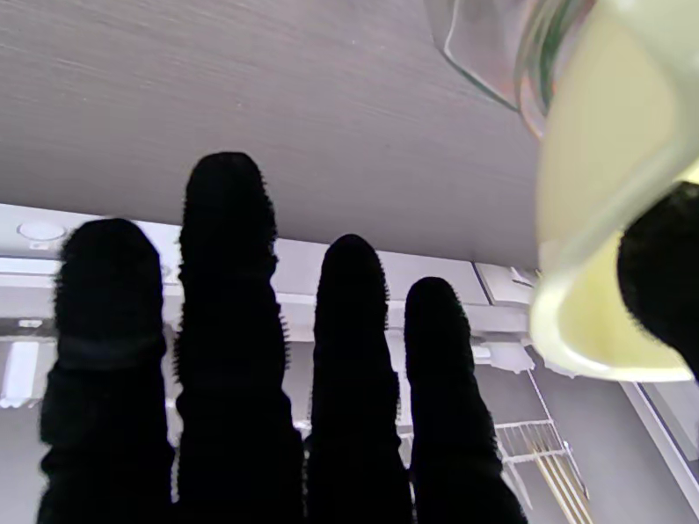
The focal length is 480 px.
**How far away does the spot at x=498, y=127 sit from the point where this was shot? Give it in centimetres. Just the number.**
33.9

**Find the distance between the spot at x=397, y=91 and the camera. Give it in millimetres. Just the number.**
290

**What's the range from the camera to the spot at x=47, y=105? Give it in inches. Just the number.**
10.0

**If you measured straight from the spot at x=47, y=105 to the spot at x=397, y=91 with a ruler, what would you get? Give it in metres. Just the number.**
0.202

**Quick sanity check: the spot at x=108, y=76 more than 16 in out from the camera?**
no

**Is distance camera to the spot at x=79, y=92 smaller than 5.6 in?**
no

